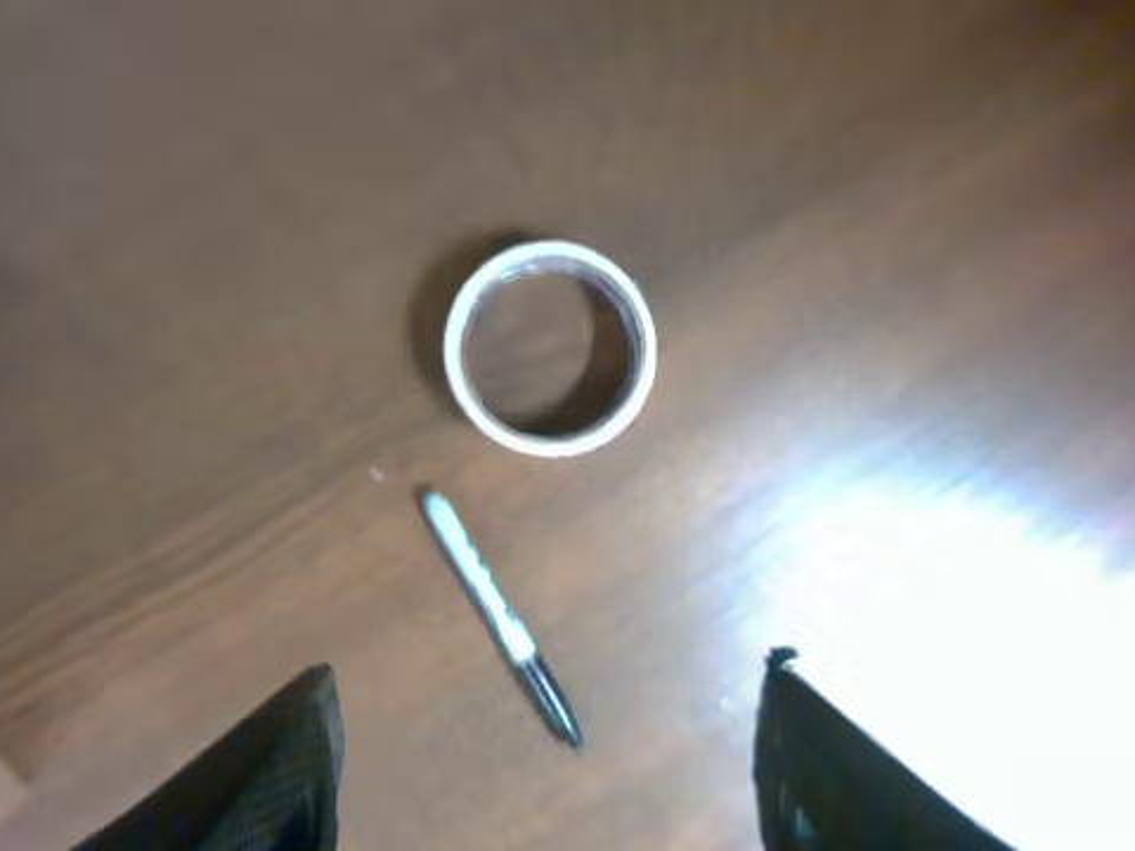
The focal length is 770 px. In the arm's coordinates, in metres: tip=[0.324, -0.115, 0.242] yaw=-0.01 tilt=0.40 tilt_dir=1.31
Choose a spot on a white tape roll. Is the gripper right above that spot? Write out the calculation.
White tape roll: pixel (540, 258)
Spot straight below the gripper: (495, 476)
Error right in the image ~ 0.019 m
Error up in the image ~ 0.096 m
Image right, in the arm's axes = (cos(yaw), sin(yaw)) = (cos(-0.01), sin(-0.01)) = (1.000, -0.010)
Image up, in the arm's axes = (-sin(yaw), cos(yaw)) = (0.010, 1.000)
Move = error right * image right + error up * image up = 0.019 * (1.000, -0.010) + 0.096 * (0.010, 1.000) = (0.020, 0.096) m
New position = tip + move = (0.324, -0.115) + (0.020, 0.096) = (0.344, -0.019) m
Length of the move = sqrt(0.020**2 + 0.096**2) = 0.098 m
Lined up (within 0.02 m)? 0.098 >= 0.02, so no
